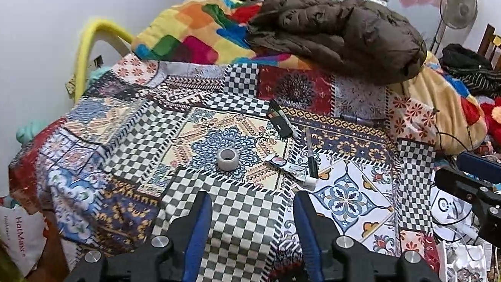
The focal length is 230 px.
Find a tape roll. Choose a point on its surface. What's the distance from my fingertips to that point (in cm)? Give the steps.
Where the fingertips would meet: at (253, 199), depth ≈ 13.1 cm
Tape roll: at (226, 159), depth ≈ 41.6 cm
Ahead = object depth − fingertip depth = 41.6 − 13.1 = 28.5 cm
Right of the fingertips ≈ -4.8 cm
Down from the fingertips ≈ 0.2 cm
Straight-line distance = √(ahead² + right² + down²) = √(28.5² + (-4.8)² + 0.2²) = 28.9 cm
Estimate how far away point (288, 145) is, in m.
0.454
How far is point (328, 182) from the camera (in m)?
0.394
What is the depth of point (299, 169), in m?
0.398
